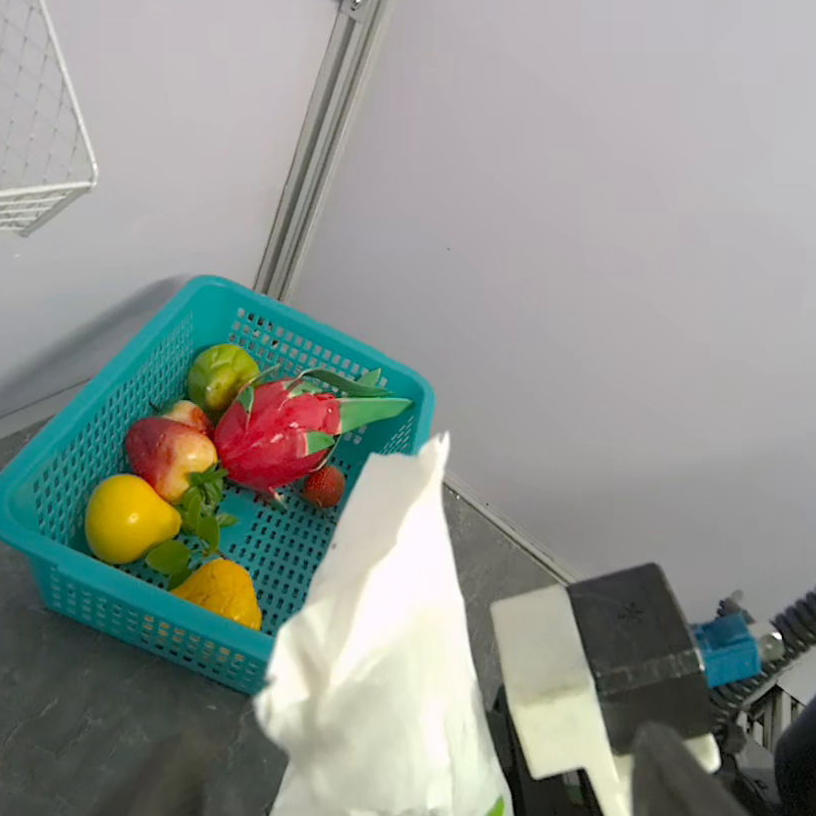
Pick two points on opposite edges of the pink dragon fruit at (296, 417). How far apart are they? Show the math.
Real span ≈ 14.2 cm
Edge pixels: (224, 468), (351, 380)
Apparent span = √((351 - 224)² + (468 - 380)²) = 155 px
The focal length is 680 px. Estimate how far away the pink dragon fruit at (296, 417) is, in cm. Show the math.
Distance from the camera = focal length × real span / apparent span = 680 × 14.2 / 155 = 62.3 cm
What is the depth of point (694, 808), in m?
0.076
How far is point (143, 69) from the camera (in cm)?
52.9
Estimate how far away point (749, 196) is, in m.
0.604
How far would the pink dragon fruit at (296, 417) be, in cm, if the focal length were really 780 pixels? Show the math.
Distance from the camera = focal length × real span / apparent span = 780 × 14.2 / 155 = 71.5 cm
